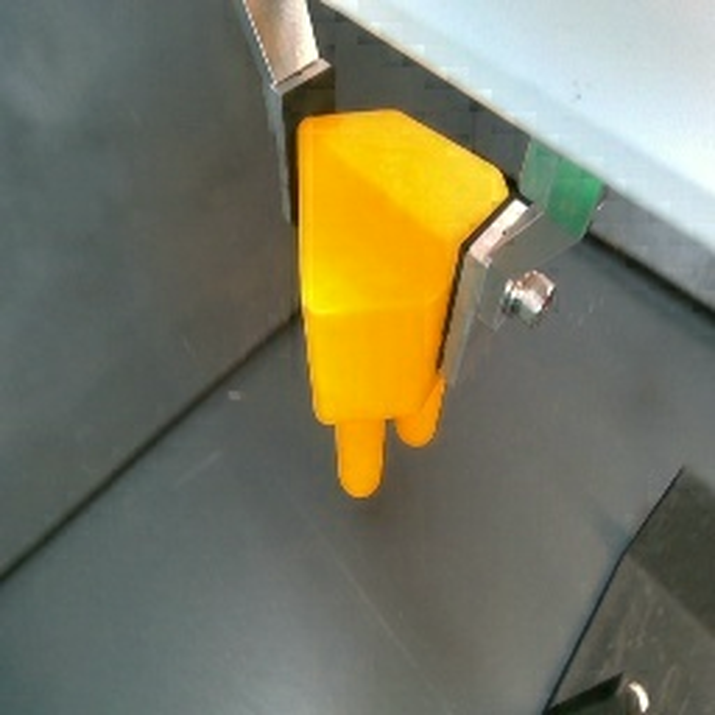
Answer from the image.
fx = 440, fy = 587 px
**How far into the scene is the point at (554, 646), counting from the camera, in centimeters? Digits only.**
19.9

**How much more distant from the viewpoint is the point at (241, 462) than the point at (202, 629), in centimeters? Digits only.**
4.0

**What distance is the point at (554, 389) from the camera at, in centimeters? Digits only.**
26.3

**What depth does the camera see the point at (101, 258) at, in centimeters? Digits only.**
23.3

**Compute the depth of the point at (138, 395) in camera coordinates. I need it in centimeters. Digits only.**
24.3

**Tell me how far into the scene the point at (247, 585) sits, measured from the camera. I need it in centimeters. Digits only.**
21.7

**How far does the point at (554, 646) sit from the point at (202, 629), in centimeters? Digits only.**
16.5

